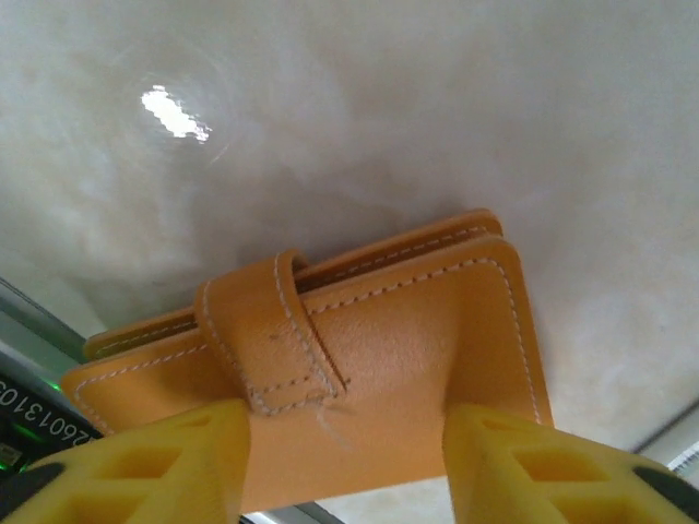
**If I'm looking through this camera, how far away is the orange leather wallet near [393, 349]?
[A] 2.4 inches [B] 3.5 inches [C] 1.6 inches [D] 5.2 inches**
[B]

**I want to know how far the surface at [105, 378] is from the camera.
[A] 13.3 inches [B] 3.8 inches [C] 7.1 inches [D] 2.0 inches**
[B]

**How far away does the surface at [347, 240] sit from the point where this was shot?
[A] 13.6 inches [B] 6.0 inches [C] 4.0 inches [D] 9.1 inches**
[C]

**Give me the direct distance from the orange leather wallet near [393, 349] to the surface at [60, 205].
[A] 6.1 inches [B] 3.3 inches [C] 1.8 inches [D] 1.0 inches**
[B]

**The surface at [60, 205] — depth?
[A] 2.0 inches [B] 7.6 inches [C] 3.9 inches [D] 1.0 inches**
[C]

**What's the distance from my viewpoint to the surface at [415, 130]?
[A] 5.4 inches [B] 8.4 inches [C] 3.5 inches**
[C]

